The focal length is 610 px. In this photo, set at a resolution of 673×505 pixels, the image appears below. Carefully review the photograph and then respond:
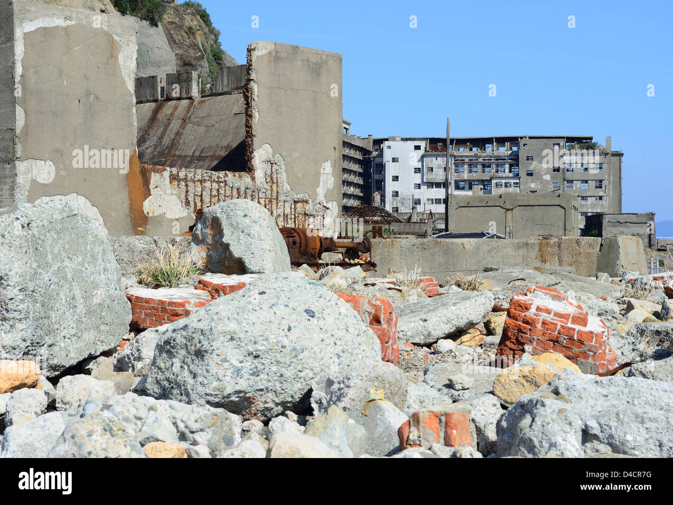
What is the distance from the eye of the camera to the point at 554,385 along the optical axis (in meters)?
3.04

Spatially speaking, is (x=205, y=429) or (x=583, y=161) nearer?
(x=205, y=429)

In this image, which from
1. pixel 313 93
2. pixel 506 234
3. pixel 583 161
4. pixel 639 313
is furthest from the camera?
pixel 583 161

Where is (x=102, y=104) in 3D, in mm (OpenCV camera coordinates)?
(-3485, -2208, 9085)

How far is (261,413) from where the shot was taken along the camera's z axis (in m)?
3.40

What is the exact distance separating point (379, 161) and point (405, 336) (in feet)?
244

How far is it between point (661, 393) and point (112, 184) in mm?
8180

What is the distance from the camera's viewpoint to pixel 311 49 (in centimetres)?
1200

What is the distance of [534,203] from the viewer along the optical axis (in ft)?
54.4

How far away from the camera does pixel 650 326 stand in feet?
18.2

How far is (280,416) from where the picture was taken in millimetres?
3370

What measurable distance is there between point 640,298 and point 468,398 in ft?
19.7

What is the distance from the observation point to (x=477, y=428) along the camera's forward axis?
120 inches

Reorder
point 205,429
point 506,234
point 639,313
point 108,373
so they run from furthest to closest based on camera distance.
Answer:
point 506,234
point 639,313
point 108,373
point 205,429

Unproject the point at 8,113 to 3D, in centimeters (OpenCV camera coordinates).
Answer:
(-436, -184, 809)

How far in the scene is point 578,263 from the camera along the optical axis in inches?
435

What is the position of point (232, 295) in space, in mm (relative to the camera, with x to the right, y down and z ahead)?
(-644, 264, 3772)

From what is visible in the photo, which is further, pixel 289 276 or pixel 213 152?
pixel 213 152

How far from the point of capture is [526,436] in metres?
2.63

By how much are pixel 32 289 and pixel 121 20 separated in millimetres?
6516

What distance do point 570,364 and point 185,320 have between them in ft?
8.47

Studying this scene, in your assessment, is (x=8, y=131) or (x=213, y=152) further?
(x=213, y=152)
